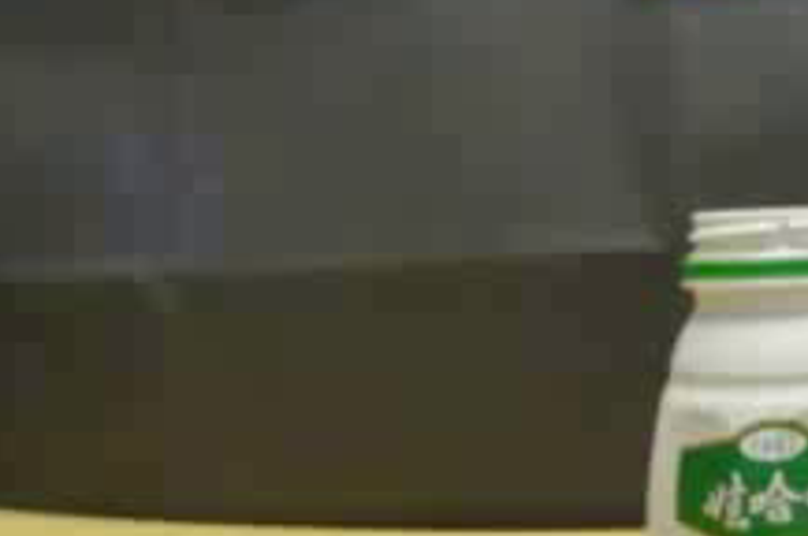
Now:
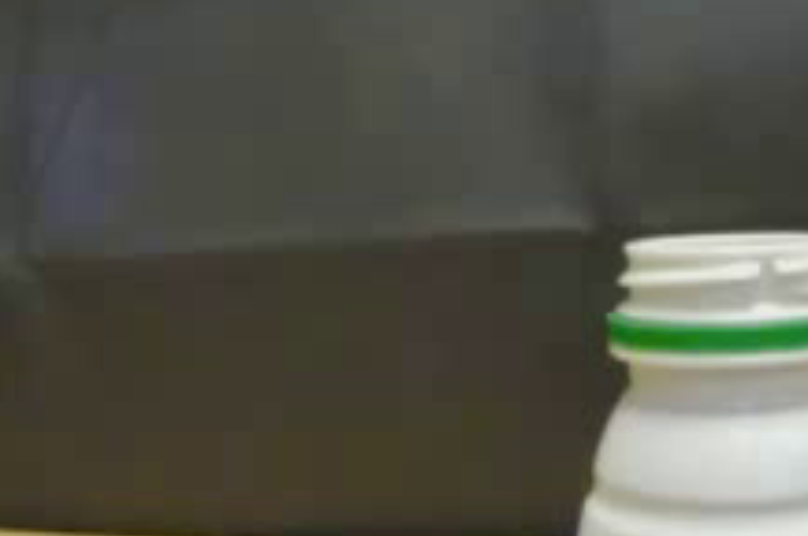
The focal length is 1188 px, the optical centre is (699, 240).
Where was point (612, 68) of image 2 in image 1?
[680, 111]
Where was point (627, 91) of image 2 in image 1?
[694, 131]
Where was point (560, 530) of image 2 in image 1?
[637, 483]
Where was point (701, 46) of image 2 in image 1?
[759, 91]
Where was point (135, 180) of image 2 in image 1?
[263, 205]
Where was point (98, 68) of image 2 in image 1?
[230, 108]
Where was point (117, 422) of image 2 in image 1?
[241, 418]
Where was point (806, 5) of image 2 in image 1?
out of view
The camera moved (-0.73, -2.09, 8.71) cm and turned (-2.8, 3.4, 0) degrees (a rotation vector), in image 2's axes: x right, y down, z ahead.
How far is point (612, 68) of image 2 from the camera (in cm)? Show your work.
In image 1: (680, 111)
Lens distortion: too large to triangulate
Depth by eye ≈ 57.2 cm
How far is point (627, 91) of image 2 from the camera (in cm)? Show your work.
In image 1: (694, 131)
Lens distortion: too large to triangulate
Depth by eye ≈ 57.3 cm
